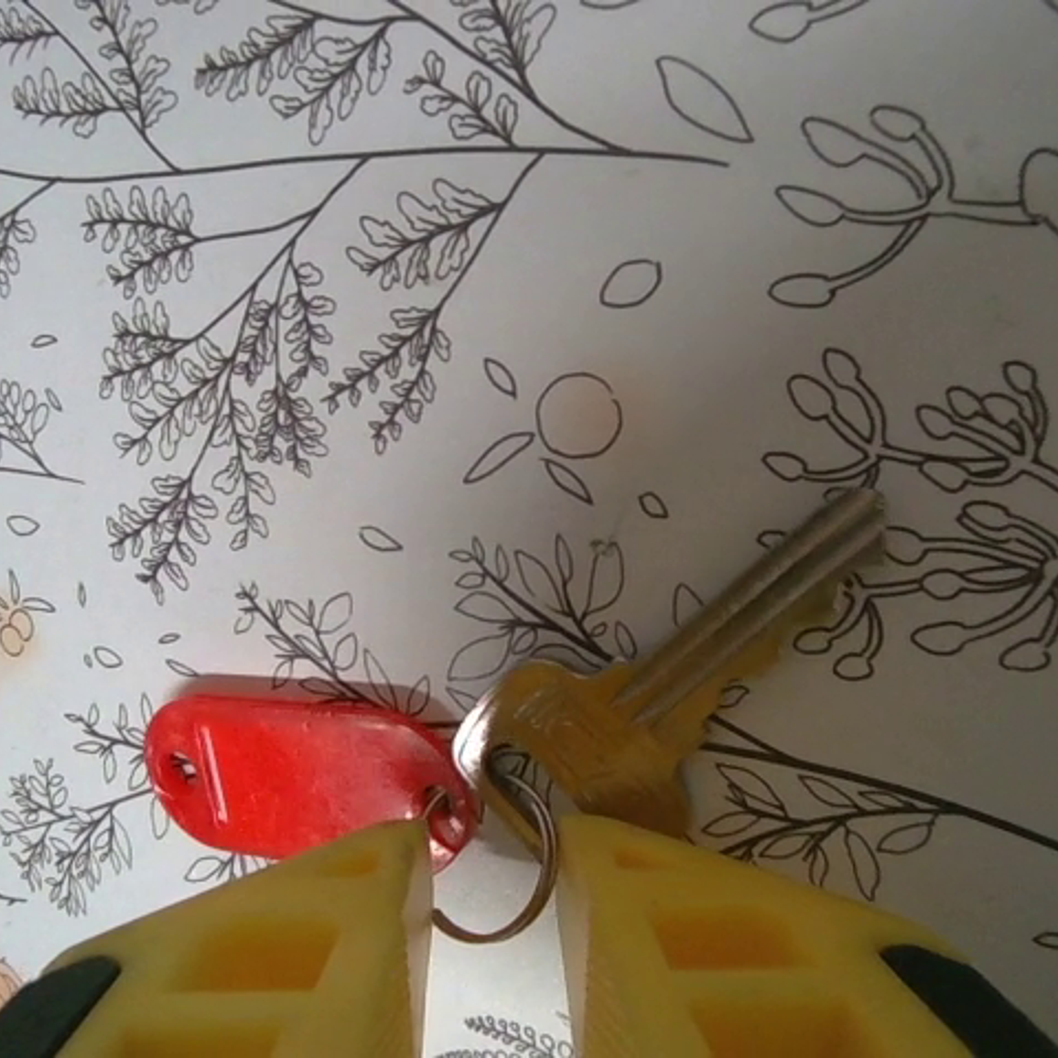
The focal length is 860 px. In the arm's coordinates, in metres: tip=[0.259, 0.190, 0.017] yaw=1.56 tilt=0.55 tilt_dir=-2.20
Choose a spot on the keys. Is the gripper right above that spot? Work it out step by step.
Keys: pixel (303, 776)
Spot straight below the gripper: (514, 836)
Error right in the picture ≈ -0.029 m
Error up in the picture ≈ 0.003 m
Picture right, in the arm's axes = (cos(yaw), sin(yaw)) = (cos(1.56), sin(1.56)) = (0.011, 1.000)
Picture up, in the arm's axes = (-sin(yaw), cos(yaw)) = (-1.000, 0.011)
Move = error right * picture right + error up * picture up = -0.029 * (0.011, 1.000) + 0.003 * (-1.000, 0.011) = (-0.003, -0.029) m
Target = tip + move = (0.259, 0.190) + (-0.003, -0.029) = (0.256, 0.161) m
Distance to move = sqrt((-0.003)^2 + (-0.029)^2) = 0.029 m
Lined up (within 0.02 m)? 0.029 >= 0.02, so no
